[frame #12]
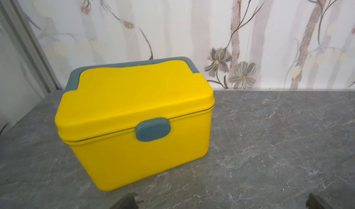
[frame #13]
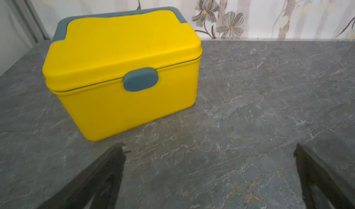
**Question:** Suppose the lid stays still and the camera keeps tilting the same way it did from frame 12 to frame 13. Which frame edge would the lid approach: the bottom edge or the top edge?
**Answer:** the top edge

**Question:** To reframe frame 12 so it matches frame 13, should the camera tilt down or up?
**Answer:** down

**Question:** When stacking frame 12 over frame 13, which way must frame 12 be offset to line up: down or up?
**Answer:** up

